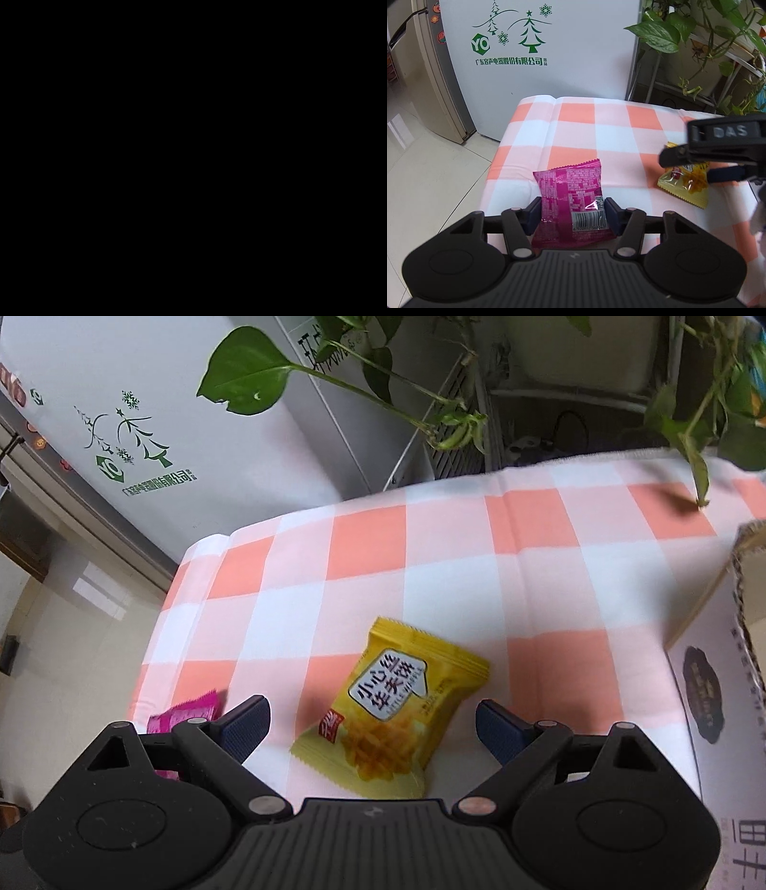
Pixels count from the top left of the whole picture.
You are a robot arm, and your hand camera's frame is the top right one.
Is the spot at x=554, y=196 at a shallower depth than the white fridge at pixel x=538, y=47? Yep
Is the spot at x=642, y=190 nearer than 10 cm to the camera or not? Nope
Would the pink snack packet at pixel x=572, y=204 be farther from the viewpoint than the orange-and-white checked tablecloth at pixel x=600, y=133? Nope
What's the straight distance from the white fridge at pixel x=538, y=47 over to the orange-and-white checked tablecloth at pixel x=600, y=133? About 206 mm, straight-line.
